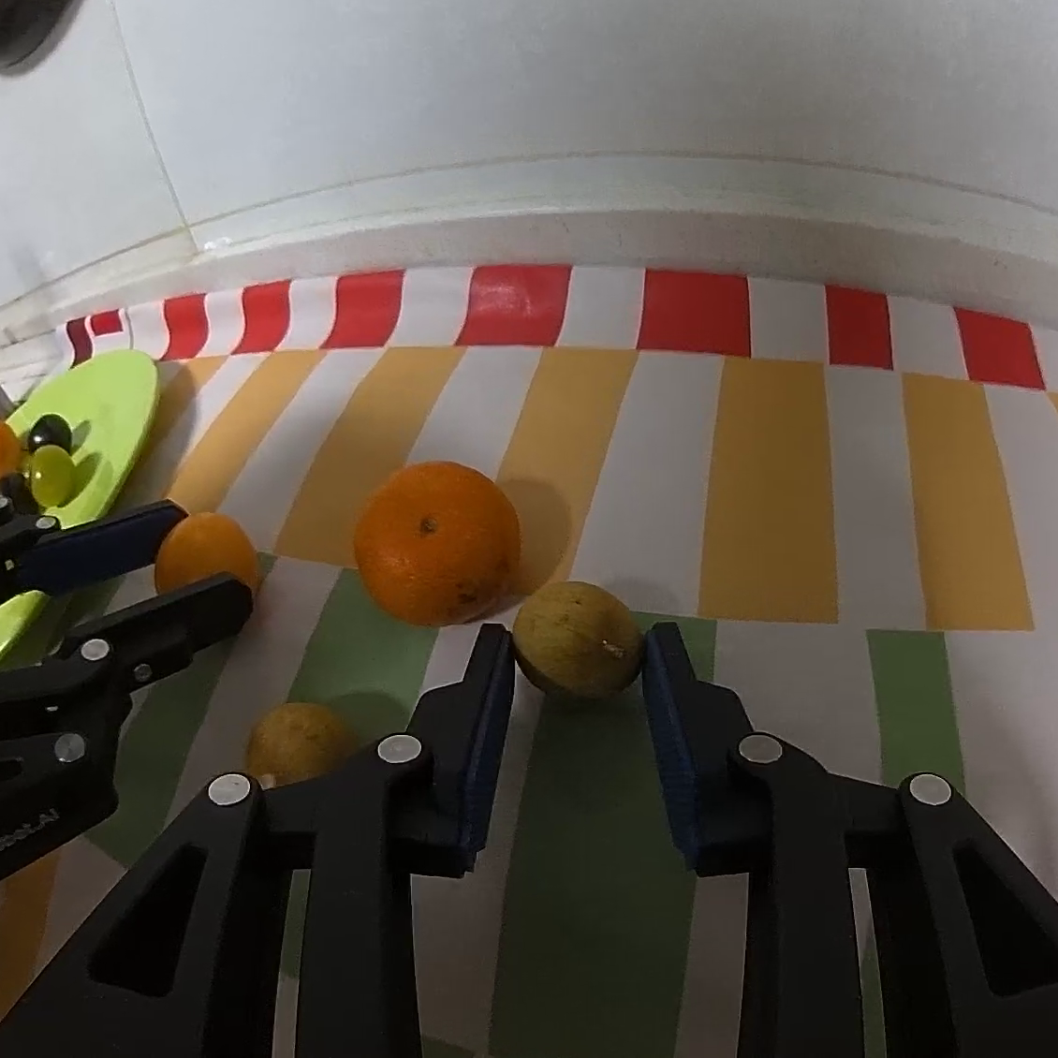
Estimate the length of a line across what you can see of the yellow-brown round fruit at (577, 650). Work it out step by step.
Physical size ≈ 2.3 cm
Opposite edges: (577, 582), (577, 697)
Size in pixels = 697 - 582 = 115 px
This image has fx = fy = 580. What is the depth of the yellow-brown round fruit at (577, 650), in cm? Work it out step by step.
Depth = focal length · physical size / size in pixels = 580 · 2.3 / 115 = 11.6 cm
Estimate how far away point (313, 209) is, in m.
0.241
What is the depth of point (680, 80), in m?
0.179
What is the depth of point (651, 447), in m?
0.182
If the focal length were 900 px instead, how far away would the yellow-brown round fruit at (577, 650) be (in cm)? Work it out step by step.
Depth = focal length · physical size / size in pixels = 900 · 2.3 / 115 = 18.0 cm
